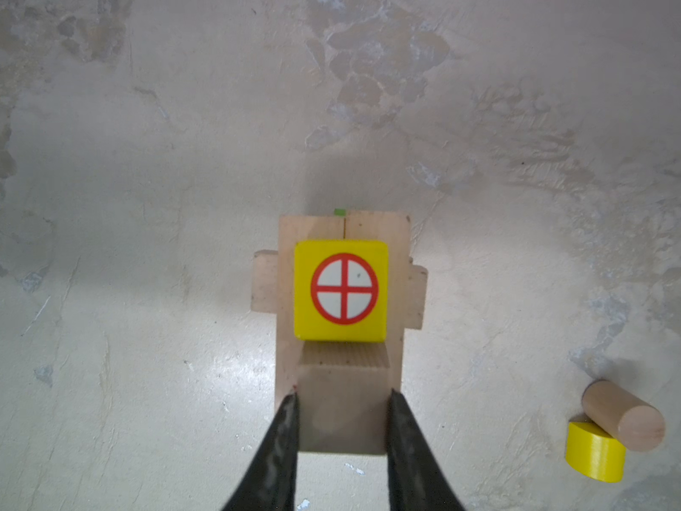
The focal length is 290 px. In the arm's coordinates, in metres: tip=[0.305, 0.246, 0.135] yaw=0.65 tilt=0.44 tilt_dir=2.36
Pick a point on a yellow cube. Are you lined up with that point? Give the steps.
Yellow cube: at (342, 268)
Spot straight below the gripper: (338, 416)
Gap right in the image ≈ 0.002 m
Gap up in the image ≈ 0.046 m
Image right, in the arm's axes = (cos(yaw), sin(yaw)) = (cos(0.65), sin(0.65)) = (0.796, 0.605)
Image up, in the arm's axes = (-sin(yaw), cos(yaw)) = (-0.605, 0.796)
Move = gap right * image right + gap up * image up = 0.002 * (0.796, 0.605) + 0.046 * (-0.605, 0.796) = (-0.026, 0.038) m
New position = tip + move = (0.305, 0.246) + (-0.026, 0.038) = (0.279, 0.284) m
Length of the move = sqrt((-0.026)^2 + 0.038^2) = 0.046 m
Lined up (within 0.02 m)? 0.046 >= 0.02, so no
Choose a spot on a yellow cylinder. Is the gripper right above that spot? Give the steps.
Yellow cylinder: at (594, 453)
Spot straight below the gripper: (338, 416)
Gap right in the image ≈ 0.171 m
Gap up in the image ≈ -0.084 m
Image right, in the arm's axes = (cos(yaw), sin(yaw)) = (cos(0.65), sin(0.65)) = (0.796, 0.605)
Image up, in the arm's axes = (-sin(yaw), cos(yaw)) = (-0.605, 0.796)
Move = gap right * image right + gap up * image up = 0.171 * (0.796, 0.605) + (-0.084) * (-0.605, 0.796) = (0.187, 0.037) m
New position = tip + move = (0.305, 0.246) + (0.187, 0.037) = (0.492, 0.283) m
Length of the move = sqrt(0.187^2 + 0.037^2) = 0.191 m
Lined up (within 0.02 m)? 0.191 >= 0.02, so no
